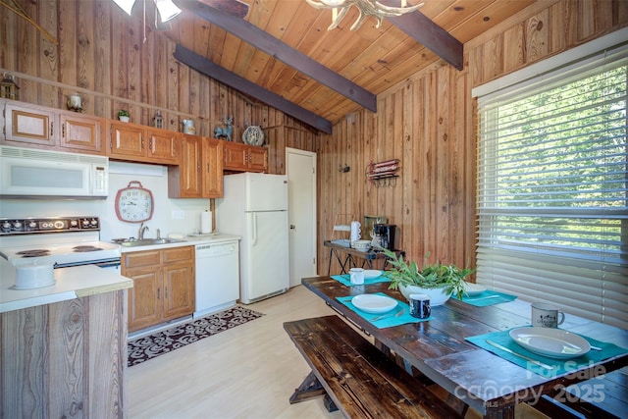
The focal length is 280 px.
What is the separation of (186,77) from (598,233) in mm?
4424

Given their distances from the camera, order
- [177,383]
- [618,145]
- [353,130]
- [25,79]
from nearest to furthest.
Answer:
[618,145], [177,383], [25,79], [353,130]

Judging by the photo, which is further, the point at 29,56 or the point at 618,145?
the point at 29,56

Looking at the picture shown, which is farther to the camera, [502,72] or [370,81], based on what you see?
[370,81]

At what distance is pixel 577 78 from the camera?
1767 millimetres

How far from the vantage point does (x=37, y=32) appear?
2762 mm

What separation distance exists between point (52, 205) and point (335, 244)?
3.01 meters

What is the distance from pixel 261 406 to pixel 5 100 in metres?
3.07

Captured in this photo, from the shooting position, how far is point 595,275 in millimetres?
1671

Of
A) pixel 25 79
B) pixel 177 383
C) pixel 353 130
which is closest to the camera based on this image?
pixel 177 383

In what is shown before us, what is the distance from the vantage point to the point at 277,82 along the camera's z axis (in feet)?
12.7

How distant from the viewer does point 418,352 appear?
106 cm

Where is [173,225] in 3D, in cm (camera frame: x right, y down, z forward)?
(-181, 20, 367)

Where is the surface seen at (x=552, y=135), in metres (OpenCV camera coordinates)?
(1.60, -0.49, 1.91)

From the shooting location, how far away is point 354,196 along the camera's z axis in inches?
160

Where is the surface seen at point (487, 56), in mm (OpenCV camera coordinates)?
(1395, -1233, 2295)

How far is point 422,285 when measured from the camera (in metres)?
1.50

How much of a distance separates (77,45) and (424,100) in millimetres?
3646

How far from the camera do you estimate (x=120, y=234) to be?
3.22 meters

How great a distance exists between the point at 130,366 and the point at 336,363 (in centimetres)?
184

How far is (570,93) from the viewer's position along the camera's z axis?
1818 millimetres

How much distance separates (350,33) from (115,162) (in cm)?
281

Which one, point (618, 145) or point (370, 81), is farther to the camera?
point (370, 81)
